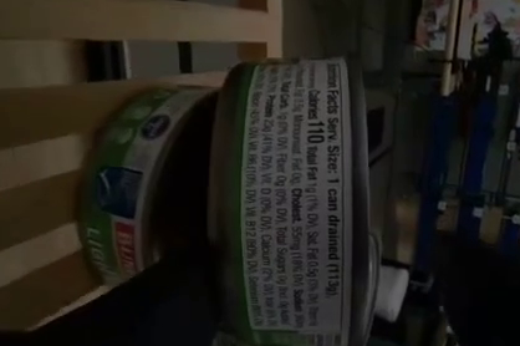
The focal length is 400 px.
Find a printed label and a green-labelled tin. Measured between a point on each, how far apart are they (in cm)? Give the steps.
Printed label: pixel (295, 196), depth ≈ 9.1 cm
Green-labelled tin: pixel (146, 178), depth ≈ 11.6 cm
Offset across the image ≈ 4.3 cm
Depth offset = 11.6 - 9.1 = 2.5 cm
Total distance = √(offset across the image² + depth offset²) = √(4.3² + 2.5²) = 5.0 cm
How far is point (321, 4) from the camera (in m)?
2.222
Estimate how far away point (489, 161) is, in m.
4.148
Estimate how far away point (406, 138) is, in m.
3.926
